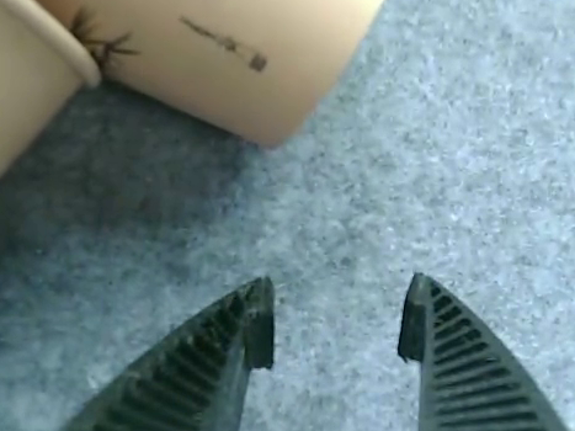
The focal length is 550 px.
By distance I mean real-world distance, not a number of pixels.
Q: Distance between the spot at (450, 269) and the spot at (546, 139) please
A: 5 cm.
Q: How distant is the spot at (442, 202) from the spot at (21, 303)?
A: 11 cm.
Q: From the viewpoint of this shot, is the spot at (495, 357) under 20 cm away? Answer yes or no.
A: Yes.
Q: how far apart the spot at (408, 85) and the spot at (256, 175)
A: 5 cm.
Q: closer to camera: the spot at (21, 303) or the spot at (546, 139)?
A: The spot at (21, 303).
